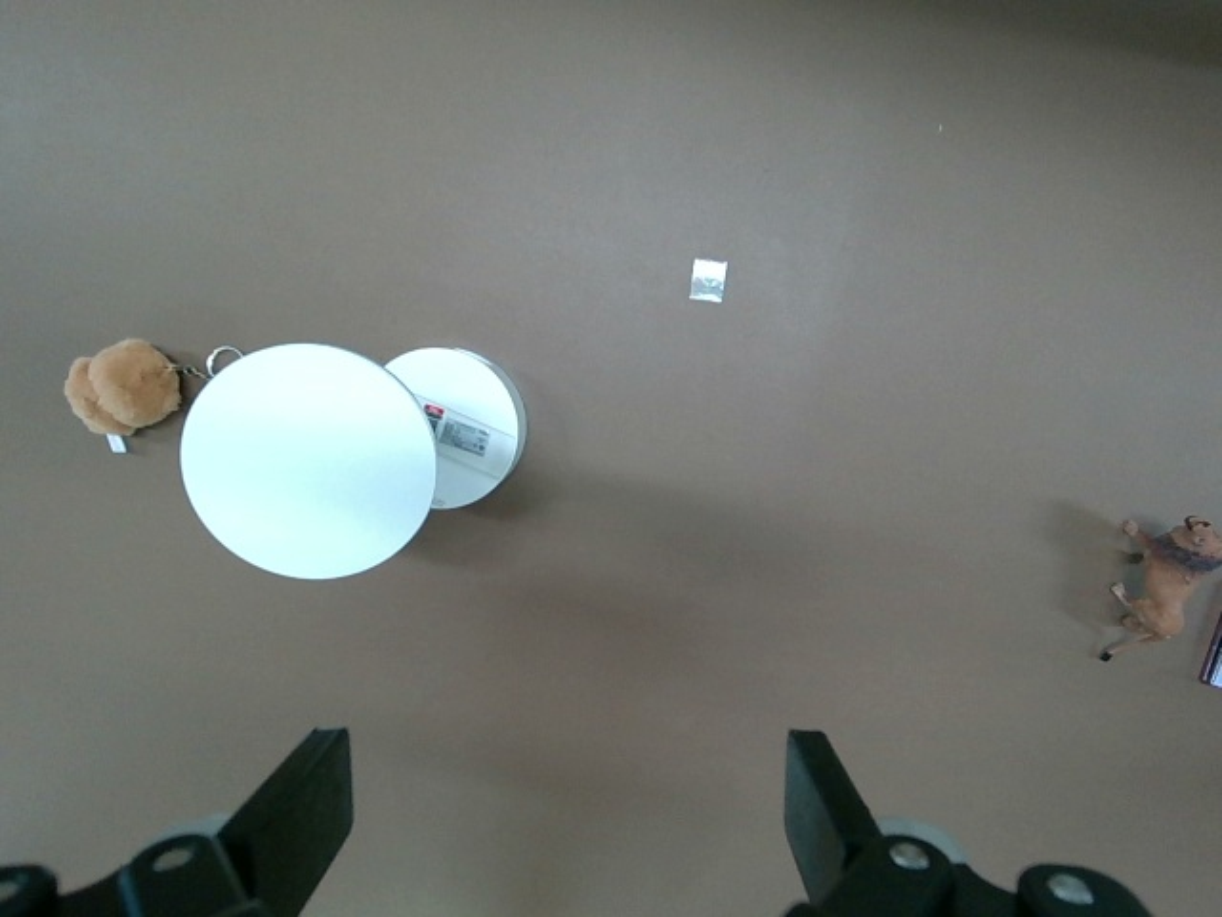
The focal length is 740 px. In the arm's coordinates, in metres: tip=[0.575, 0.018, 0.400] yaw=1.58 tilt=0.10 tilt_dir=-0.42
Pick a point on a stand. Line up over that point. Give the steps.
Stand: pixel (314, 459)
Spot straight below the gripper: (624, 454)
Gap right in the picture ≈ -0.141 m
Gap up in the picture ≈ 0.034 m
Picture right, in the arm's axes = (cos(yaw), sin(yaw)) = (cos(1.58), sin(1.58)) = (-0.009, 1.000)
Picture up, in the arm's axes = (-sin(yaw), cos(yaw)) = (-1.000, -0.009)
Move = gap right × picture right + gap up × picture up = -0.141 × (-0.009, 1.000) + 0.034 × (-1.000, -0.009) = (-0.033, -0.141) m
Target = tip + move = (0.575, 0.018) + (-0.033, -0.141) = (0.542, -0.123) m
Distance to move = √((-0.033)² + (-0.141)²) = 0.145 m
Lined up to begin with (within 0.02 m)? 0.145 ≥ 0.02, so no
